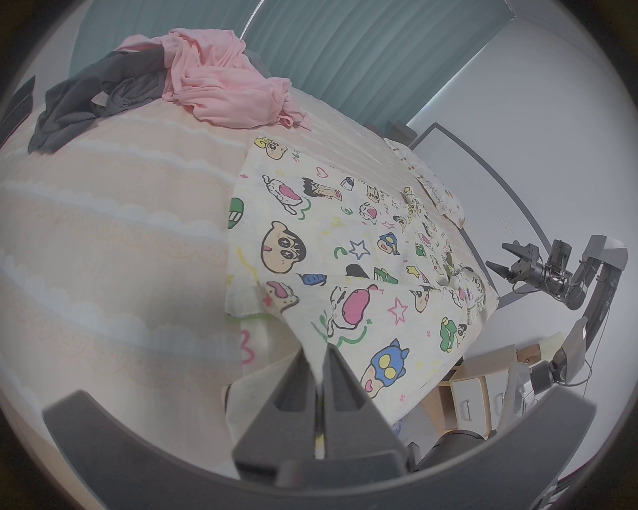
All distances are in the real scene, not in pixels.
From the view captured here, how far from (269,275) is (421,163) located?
128.9 centimetres

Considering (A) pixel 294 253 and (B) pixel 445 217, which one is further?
(B) pixel 445 217

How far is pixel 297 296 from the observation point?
94 millimetres

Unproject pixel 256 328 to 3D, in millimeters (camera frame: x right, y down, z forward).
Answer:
(-37, 45, 96)

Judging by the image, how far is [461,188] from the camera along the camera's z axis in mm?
987

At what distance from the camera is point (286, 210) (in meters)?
0.17

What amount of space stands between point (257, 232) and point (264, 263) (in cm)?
2.9

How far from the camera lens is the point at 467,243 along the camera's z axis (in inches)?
34.92

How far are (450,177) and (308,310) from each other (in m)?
1.54

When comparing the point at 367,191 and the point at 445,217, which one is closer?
the point at 367,191

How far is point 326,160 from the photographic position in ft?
0.99

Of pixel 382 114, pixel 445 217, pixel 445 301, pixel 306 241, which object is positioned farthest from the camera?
pixel 382 114

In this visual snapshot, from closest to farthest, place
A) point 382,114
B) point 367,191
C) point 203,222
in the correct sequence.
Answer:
point 203,222
point 367,191
point 382,114

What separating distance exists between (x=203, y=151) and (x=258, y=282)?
167mm

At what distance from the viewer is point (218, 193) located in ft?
0.45

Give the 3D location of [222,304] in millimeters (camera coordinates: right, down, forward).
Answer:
(-58, 31, 94)

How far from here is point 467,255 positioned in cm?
65.8

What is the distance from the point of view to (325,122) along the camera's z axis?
0.51 metres

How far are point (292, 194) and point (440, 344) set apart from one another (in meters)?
0.25

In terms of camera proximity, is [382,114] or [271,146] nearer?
[271,146]

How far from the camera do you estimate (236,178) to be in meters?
0.16

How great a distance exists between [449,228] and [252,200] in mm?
878

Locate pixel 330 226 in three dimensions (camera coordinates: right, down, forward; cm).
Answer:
(1.3, -3.1, 18.6)
